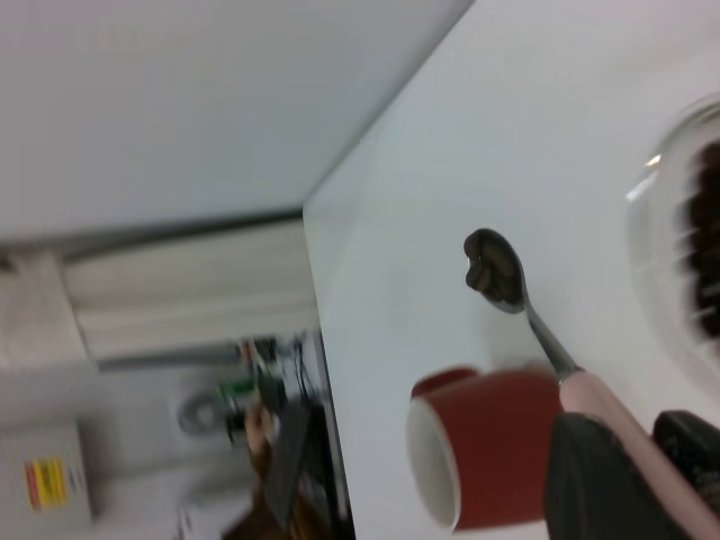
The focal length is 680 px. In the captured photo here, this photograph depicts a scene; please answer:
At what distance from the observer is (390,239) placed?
2.162 feet

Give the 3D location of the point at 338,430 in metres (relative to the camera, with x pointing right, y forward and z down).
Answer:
(-0.024, 1.021, 0.230)

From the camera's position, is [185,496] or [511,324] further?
[185,496]

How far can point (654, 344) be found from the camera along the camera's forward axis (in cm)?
32.8

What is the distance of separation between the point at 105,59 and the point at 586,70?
335 mm

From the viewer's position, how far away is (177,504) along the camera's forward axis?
322.5 cm

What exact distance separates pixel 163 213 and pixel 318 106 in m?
0.38

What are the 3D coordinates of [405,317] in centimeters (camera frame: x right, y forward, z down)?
(5.0, 65.6, 4.0)

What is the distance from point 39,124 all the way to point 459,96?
1.187 feet

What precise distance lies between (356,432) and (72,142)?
50.3 cm

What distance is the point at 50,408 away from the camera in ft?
10.24

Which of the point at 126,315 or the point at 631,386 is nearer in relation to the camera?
the point at 631,386

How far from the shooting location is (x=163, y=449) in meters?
3.20

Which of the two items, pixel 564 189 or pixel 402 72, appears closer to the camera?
pixel 564 189

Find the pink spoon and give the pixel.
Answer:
(617, 419)

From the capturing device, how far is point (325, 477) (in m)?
1.51

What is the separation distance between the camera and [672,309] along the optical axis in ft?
1.03

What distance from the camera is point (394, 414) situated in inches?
29.01
